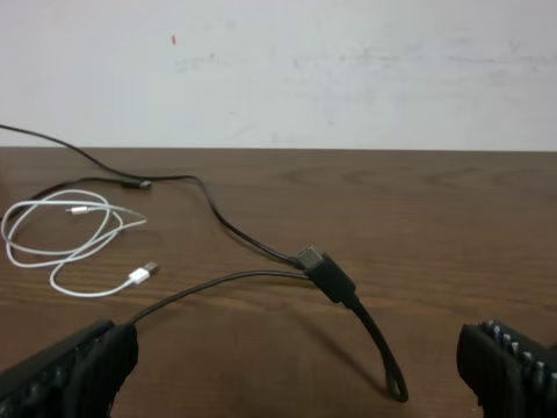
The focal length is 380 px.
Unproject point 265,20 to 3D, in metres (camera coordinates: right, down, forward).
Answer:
(-0.018, -0.263, 0.526)

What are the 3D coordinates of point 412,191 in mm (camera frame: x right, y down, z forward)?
(177, -24, 489)

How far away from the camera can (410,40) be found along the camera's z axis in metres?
0.520

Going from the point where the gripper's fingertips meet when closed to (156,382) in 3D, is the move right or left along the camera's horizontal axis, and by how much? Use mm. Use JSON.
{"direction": "left", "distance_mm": 91}

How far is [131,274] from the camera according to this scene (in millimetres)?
365

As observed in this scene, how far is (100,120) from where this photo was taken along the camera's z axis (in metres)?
0.628

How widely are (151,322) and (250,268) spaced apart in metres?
0.100

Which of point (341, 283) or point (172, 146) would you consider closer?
point (341, 283)

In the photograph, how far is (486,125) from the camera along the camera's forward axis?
570 millimetres

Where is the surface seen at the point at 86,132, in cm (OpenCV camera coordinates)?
(-31.8, -12.6, 64.2)

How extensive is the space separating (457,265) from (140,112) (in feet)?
1.689

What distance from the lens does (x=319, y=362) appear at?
0.908 feet

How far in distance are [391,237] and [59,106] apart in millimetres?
557

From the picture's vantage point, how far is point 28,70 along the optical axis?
59.7cm

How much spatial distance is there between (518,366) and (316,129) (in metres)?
0.550

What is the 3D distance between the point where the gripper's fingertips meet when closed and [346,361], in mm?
203

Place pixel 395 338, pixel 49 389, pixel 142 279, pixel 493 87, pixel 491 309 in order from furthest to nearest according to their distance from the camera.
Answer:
pixel 493 87
pixel 142 279
pixel 491 309
pixel 395 338
pixel 49 389

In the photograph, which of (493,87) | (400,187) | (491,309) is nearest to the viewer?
(491,309)

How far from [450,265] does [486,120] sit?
1.052 feet

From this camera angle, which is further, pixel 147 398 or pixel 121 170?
pixel 121 170

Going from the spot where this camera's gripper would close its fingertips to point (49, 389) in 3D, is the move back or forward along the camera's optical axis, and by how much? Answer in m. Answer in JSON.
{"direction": "back", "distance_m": 0.027}

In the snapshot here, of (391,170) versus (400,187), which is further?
(391,170)

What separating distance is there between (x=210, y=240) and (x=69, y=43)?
0.397m

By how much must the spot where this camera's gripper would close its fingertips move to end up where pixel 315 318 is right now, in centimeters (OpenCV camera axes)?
(2.6, 5.8, 21.8)

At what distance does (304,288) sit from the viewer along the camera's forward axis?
344mm

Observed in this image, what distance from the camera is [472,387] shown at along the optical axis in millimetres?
90

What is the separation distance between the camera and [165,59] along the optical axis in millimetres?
569
